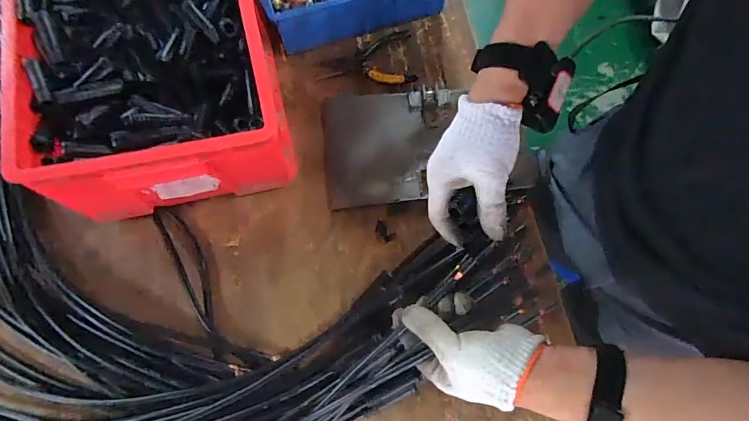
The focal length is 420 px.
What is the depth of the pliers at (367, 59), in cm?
67.8
